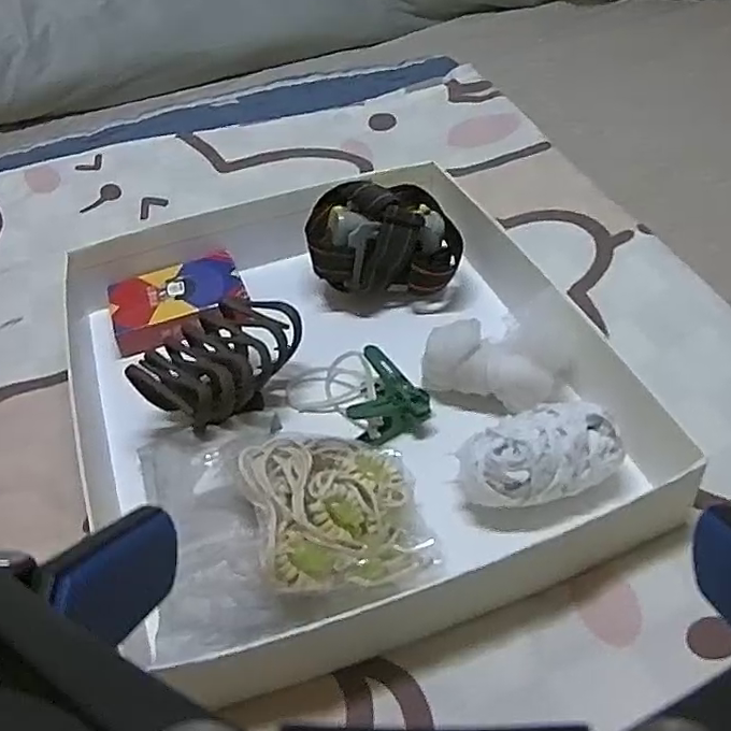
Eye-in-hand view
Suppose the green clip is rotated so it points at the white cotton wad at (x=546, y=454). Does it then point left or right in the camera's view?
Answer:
right
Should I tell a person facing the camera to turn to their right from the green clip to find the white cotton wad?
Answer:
no
